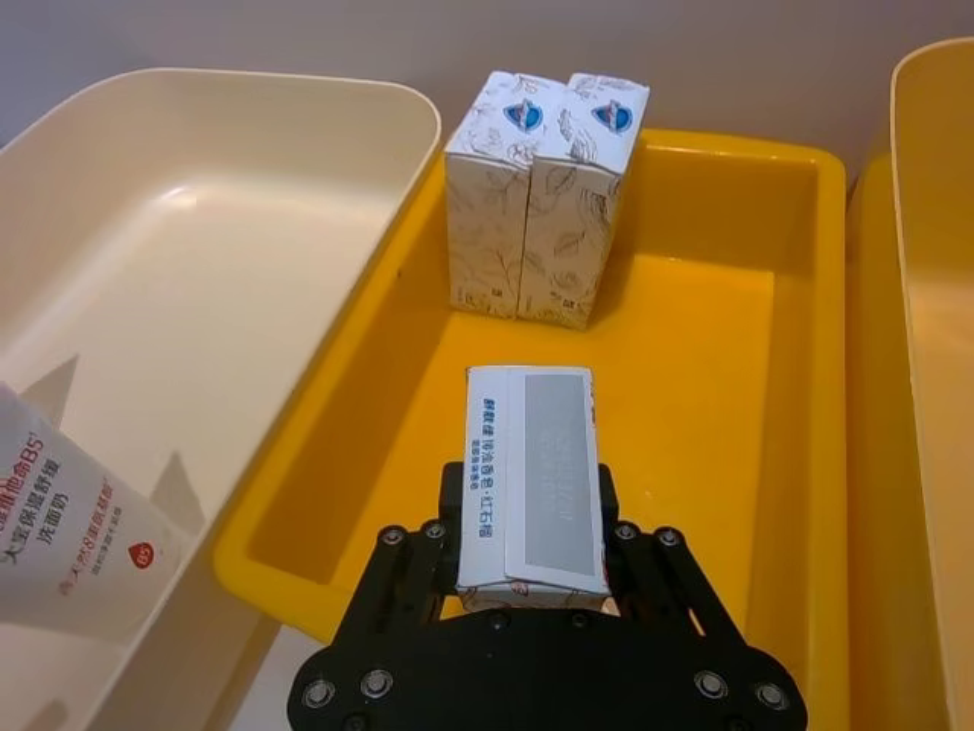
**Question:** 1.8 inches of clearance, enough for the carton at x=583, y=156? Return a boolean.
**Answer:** true

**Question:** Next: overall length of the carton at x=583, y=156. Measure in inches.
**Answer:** 4.4

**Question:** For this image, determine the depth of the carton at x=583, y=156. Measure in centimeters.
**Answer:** 22.2

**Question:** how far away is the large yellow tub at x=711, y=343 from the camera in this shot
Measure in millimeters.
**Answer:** 290

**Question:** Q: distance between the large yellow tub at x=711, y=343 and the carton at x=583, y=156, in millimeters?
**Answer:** 120

